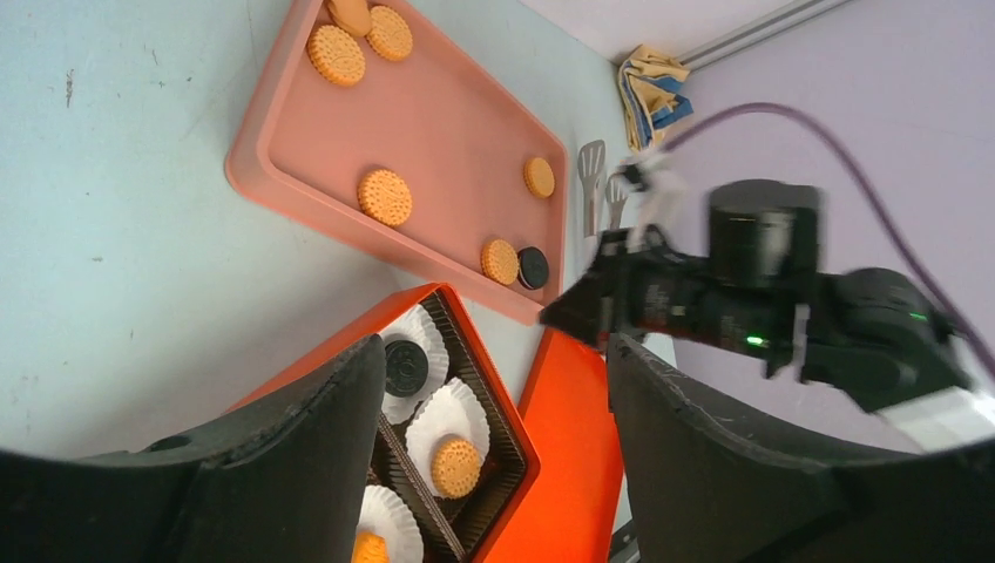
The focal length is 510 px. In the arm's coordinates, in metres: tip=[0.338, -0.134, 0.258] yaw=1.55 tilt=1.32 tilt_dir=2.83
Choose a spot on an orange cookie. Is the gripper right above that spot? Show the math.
Orange cookie: pixel (458, 458)
Spot straight below the gripper: (200, 395)
Error right in the image ≈ 0.208 m
Error up in the image ≈ -0.040 m
Image right, in the arm's axes = (cos(yaw), sin(yaw)) = (cos(1.55), sin(1.55)) = (0.021, 1.000)
Image up, in the arm's axes = (-sin(yaw), cos(yaw)) = (-1.000, 0.021)
Move = error right · image right + error up · image up = 0.208 · (0.021, 1.000) + (-0.040) · (-1.000, 0.021) = (0.044, 0.207) m
Target = tip + move = (0.338, -0.134) + (0.044, 0.207) = (0.382, 0.073) m
Length of the move = √(0.044² + 0.207²) = 0.212 m
Lined up (within 0.02 m)? 0.212 ≥ 0.02, so no
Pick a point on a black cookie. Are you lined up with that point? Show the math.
Black cookie: pixel (405, 354)
Spot straight below the gripper: (200, 395)
Error right in the image ≈ 0.144 m
Error up in the image ≈ 0.042 m
Image right, in the arm's axes = (cos(yaw), sin(yaw)) = (cos(1.55), sin(1.55)) = (0.021, 1.000)
Image up, in the arm's axes = (-sin(yaw), cos(yaw)) = (-1.000, 0.021)
Move = error right · image right + error up · image up = 0.144 · (0.021, 1.000) + 0.042 · (-1.000, 0.021) = (-0.039, 0.145) m
Target = tip + move = (0.338, -0.134) + (-0.039, 0.145) = (0.299, 0.011) m
Length of the move = √((-0.039)² + 0.145²) = 0.150 m
Lined up (within 0.02 m)? 0.150 ≥ 0.02, so no
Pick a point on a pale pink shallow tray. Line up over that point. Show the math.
Pale pink shallow tray: pixel (426, 122)
Spot straight below the gripper: (200, 395)
Error right in the image ≈ 0.149 m
Error up in the image ≈ 0.264 m
Image right, in the arm's axes = (cos(yaw), sin(yaw)) = (cos(1.55), sin(1.55)) = (0.021, 1.000)
Image up, in the arm's axes = (-sin(yaw), cos(yaw)) = (-1.000, 0.021)
Move = error right · image right + error up · image up = 0.149 · (0.021, 1.000) + 0.264 · (-1.000, 0.021) = (-0.261, 0.155) m
Target = tip + move = (0.338, -0.134) + (-0.261, 0.155) = (0.077, 0.021) m
Length of the move = √((-0.261)² + 0.155²) = 0.304 m
Lined up already (within 0.02 m)? 0.304 ≥ 0.02, so no
